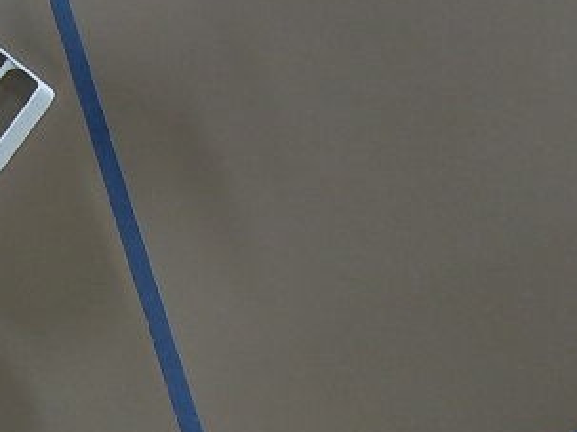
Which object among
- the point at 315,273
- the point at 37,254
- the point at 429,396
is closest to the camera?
the point at 429,396

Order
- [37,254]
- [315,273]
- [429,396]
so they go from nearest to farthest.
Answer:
[429,396] → [315,273] → [37,254]

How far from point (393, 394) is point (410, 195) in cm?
8.7

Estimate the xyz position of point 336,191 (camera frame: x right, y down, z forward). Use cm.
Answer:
(2.1, -1.1, 39.7)

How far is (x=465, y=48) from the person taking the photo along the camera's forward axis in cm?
39.9

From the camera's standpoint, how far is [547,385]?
355mm

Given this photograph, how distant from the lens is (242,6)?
430 mm

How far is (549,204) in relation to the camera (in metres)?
0.373

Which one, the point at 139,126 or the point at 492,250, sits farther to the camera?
the point at 139,126

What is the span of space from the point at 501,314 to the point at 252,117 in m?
0.144

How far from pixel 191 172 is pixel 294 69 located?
6.7 cm

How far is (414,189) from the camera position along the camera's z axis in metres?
0.388

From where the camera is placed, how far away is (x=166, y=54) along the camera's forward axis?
17.07 inches

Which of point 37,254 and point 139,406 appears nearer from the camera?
point 139,406

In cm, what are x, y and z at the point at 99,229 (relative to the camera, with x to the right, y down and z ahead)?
(-8.9, 0.6, 41.9)

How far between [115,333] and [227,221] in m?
0.074

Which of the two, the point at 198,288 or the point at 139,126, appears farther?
the point at 139,126

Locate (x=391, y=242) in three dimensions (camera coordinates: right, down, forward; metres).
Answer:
(0.044, 0.012, 0.385)

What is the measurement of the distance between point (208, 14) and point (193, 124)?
0.181 feet

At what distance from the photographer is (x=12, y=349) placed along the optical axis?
0.414 m

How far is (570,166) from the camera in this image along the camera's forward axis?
1.232 feet

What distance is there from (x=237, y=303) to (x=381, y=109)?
0.354 feet

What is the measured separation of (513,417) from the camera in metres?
0.355
